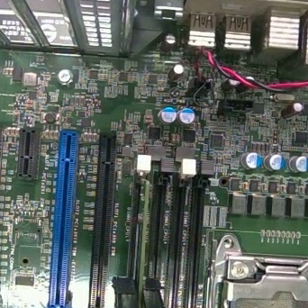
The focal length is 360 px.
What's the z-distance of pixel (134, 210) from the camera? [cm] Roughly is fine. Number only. 19
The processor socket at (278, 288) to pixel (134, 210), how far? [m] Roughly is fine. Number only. 0.08
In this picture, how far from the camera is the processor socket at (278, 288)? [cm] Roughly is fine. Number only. 19
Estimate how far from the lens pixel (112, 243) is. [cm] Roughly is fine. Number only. 19
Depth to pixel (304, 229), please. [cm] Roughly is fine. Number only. 20
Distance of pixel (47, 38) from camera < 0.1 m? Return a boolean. False
